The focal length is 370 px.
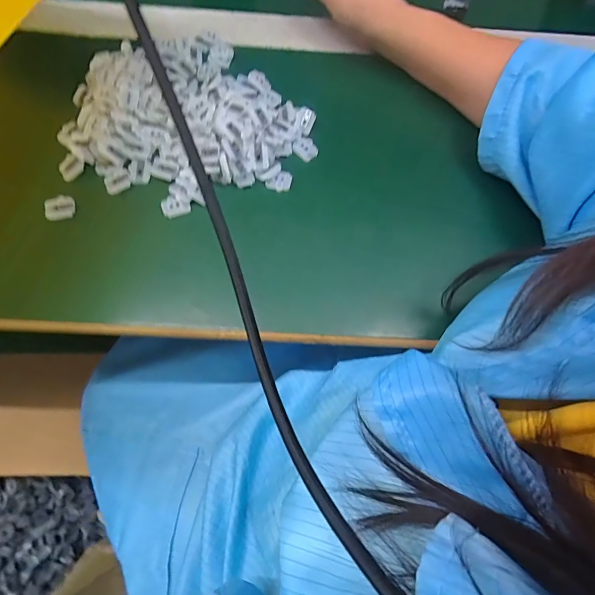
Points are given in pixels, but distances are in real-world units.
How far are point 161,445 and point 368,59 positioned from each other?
436mm

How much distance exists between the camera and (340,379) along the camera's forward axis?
30.1 centimetres

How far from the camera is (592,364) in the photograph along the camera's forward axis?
0.500 ft

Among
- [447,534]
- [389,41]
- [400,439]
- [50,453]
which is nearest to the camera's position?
[447,534]

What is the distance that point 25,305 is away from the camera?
0.571 meters

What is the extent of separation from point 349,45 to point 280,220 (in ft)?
0.704

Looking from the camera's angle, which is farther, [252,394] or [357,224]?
[357,224]

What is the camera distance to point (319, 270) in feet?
1.813

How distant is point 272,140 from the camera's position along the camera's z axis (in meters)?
0.313

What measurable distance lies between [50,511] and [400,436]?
2.596 ft

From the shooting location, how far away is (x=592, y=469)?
14.8 cm

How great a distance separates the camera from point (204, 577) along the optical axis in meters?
0.257

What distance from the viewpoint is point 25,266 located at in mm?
559

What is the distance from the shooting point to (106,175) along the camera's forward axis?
0.309 metres

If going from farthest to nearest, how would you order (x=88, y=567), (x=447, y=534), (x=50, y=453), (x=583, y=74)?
1. (x=50, y=453)
2. (x=88, y=567)
3. (x=583, y=74)
4. (x=447, y=534)

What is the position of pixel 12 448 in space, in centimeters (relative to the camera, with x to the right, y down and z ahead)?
(-43.6, 23.2, 56.1)

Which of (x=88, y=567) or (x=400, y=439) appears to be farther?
(x=88, y=567)

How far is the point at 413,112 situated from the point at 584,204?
18.1 centimetres

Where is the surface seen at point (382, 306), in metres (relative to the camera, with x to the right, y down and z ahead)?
(0.129, 0.013, 0.555)

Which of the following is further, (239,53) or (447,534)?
(239,53)

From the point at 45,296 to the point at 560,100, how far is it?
68.5cm

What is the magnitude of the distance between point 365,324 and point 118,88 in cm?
43.4

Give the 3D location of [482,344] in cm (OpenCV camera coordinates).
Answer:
(10.0, 2.6, 19.8)
